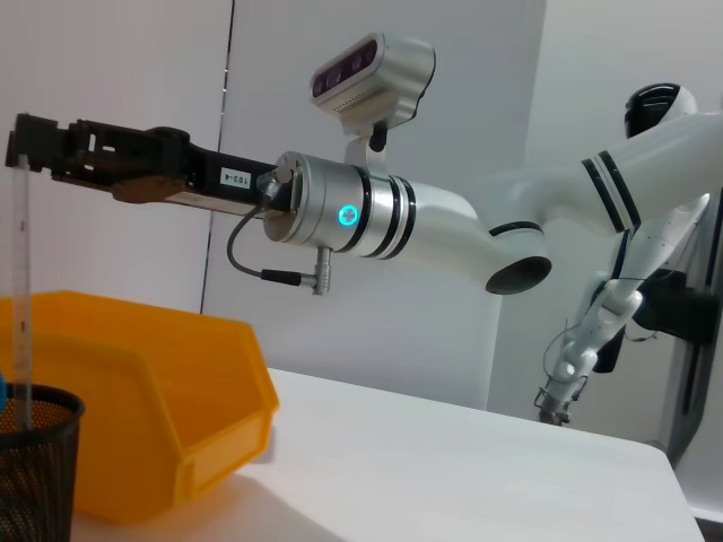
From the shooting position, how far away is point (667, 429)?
1.852m

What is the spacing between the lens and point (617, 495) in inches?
24.09

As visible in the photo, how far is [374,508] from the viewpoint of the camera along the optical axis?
20.49 inches

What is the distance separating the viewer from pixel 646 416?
7.825ft

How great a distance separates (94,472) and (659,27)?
2.440m

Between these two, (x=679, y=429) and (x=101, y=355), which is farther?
(x=679, y=429)

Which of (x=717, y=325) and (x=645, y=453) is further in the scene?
(x=717, y=325)

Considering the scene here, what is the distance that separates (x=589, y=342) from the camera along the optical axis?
6.026ft

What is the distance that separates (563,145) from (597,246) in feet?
1.239

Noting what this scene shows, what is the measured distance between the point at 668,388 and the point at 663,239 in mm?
435

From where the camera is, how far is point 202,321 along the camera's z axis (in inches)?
21.75

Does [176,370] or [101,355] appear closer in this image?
[101,355]

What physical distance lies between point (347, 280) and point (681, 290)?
4.277ft

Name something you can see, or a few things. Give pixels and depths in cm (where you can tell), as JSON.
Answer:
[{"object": "upright clear ruler", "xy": [23, 306]}, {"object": "pen holder", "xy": [35, 463], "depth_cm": 32.6}]

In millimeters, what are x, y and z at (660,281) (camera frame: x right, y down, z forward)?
(844, 20, 1911)

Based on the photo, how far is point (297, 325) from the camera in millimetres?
923

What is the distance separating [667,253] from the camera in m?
1.785

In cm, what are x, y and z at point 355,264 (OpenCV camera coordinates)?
(0.2, -1.3, 90.3)
